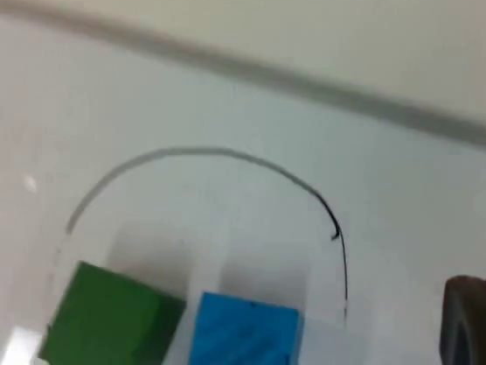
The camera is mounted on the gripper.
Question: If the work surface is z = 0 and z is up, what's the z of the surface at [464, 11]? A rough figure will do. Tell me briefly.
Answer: Its height is 0 centimetres.

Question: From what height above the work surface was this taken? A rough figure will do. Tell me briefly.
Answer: It's 30 centimetres up.

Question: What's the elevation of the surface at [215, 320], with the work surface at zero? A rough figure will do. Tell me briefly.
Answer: Its height is 5 centimetres.

